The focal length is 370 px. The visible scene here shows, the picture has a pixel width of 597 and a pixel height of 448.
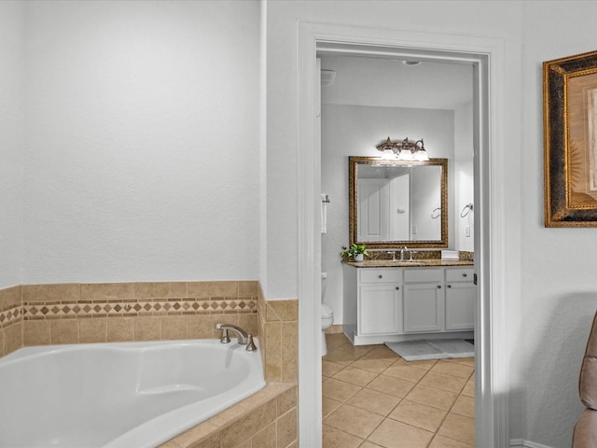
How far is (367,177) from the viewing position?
167 inches

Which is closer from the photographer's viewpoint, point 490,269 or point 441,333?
point 490,269

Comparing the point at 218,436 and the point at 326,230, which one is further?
the point at 326,230

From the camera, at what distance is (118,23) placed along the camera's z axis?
2.13 m

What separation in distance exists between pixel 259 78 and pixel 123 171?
98cm

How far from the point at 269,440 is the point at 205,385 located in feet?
2.07

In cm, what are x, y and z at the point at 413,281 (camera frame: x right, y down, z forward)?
(117, 58, 372)

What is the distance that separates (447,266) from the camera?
3.78 m

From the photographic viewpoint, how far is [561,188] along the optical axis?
5.72ft

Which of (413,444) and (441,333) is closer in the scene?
(413,444)

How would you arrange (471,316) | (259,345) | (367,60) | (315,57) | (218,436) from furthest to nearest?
(471,316) > (367,60) > (259,345) > (315,57) > (218,436)

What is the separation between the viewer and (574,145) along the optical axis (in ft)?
5.63

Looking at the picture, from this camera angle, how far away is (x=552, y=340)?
177cm

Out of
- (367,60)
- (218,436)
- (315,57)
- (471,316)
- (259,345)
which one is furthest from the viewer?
(471,316)

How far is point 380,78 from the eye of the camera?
11.7 ft

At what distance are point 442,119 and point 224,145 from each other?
10.6 feet

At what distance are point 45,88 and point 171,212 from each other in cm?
97

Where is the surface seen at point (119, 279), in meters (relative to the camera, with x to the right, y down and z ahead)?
(-1.04, 0.32, 2.13)

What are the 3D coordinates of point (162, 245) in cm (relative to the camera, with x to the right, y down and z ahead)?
(-81, 12, 218)

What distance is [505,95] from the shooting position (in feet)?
5.95

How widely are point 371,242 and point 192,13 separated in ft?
9.50

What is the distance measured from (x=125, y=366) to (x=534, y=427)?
2.11 metres

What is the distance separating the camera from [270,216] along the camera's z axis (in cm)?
165
